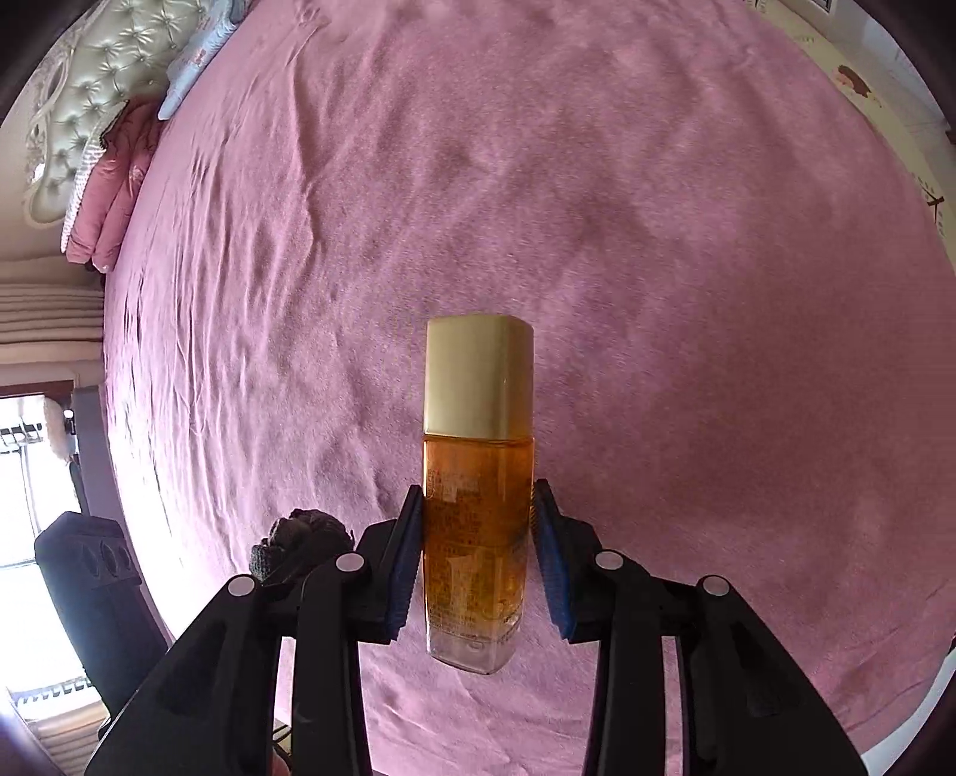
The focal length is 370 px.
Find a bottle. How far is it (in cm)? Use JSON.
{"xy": [479, 359], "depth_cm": 10.0}
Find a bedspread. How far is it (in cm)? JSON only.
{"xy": [728, 270], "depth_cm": 11.9}
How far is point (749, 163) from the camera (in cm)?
10.7
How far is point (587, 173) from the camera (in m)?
0.142
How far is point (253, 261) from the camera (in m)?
0.264
